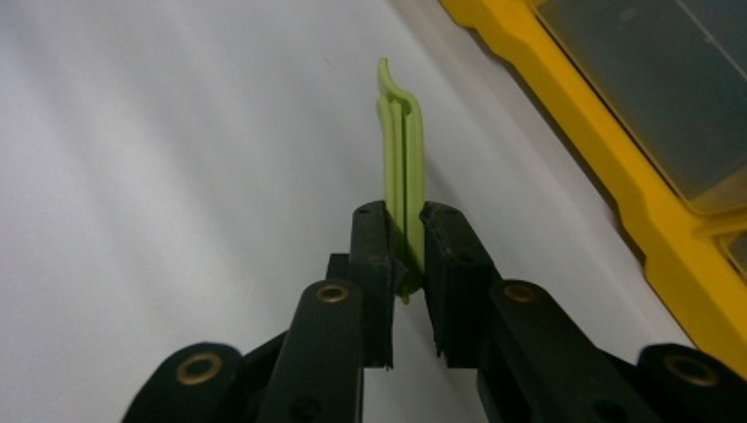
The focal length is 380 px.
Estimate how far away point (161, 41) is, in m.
0.168
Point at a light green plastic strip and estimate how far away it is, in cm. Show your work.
Pixel: (400, 117)
Edges: (397, 86), (414, 291)
Span in the image = √((414 - 397)² + (291 - 86)²) = 206 px
True span ≈ 4.7 cm
Distance = focal length · true span / span in the image = 380 · 4.7 / 206 = 8.7 cm
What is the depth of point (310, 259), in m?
0.151
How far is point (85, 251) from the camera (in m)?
0.142
